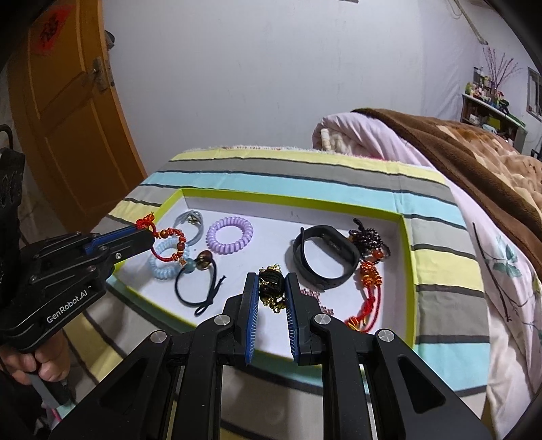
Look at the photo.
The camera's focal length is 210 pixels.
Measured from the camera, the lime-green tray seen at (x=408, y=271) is 14.2 cm away.
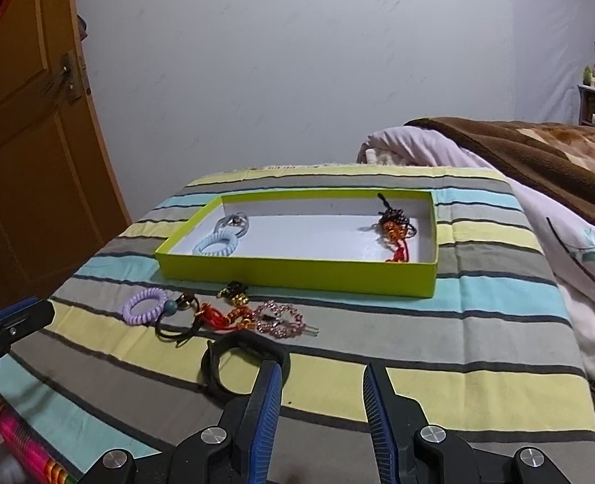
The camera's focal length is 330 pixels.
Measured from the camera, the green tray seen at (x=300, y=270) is 28.3 cm away.
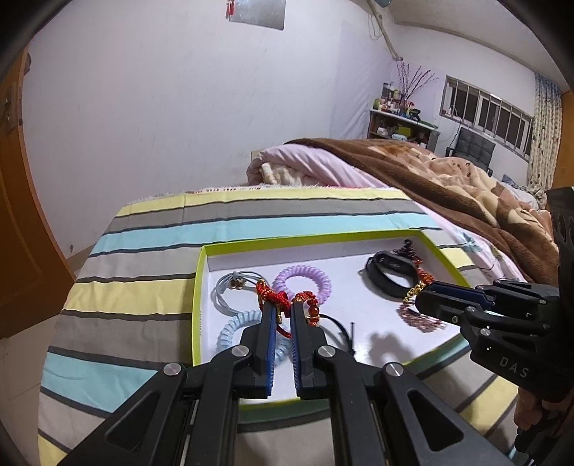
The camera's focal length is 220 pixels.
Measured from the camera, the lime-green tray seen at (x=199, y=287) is 17.7 cm away.
